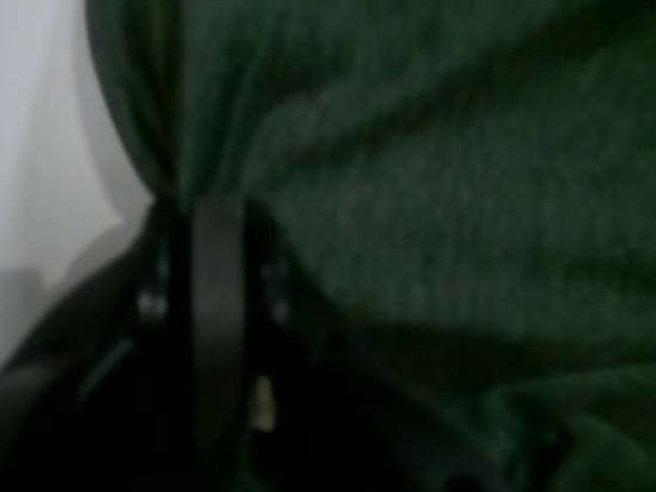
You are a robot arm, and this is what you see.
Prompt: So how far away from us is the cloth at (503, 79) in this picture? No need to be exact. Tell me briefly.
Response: The cloth at (503, 79) is at a depth of 132 mm.

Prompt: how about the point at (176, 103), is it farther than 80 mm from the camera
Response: yes

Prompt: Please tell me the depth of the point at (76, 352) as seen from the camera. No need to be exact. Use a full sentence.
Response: The z-distance from the camera to the point at (76, 352) is 78 mm.

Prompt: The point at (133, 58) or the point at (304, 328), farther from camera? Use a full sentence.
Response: Between the point at (133, 58) and the point at (304, 328), the object deeper in the scene is the point at (133, 58).

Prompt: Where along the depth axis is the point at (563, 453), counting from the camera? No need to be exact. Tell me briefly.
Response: The scene depth at the point at (563, 453) is 135 mm.

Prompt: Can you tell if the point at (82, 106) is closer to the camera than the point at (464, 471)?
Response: no

